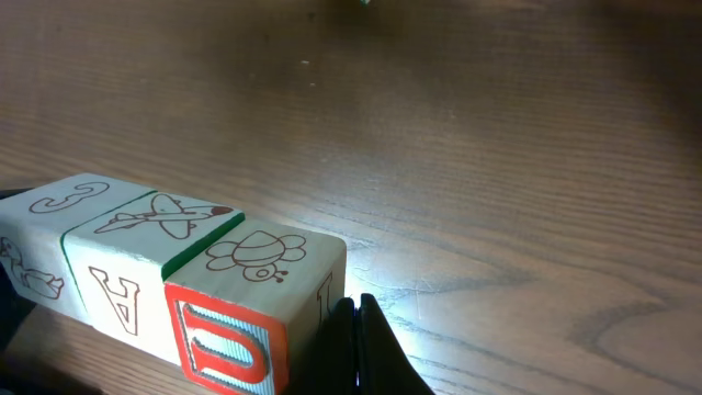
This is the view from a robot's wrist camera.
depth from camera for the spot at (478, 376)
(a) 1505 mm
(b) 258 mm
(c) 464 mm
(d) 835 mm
b
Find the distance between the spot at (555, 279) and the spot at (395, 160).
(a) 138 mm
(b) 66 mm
a
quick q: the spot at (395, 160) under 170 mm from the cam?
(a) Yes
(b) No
b
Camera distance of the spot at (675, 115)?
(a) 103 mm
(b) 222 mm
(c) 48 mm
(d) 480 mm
b
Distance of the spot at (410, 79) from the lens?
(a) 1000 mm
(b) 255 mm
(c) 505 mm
b
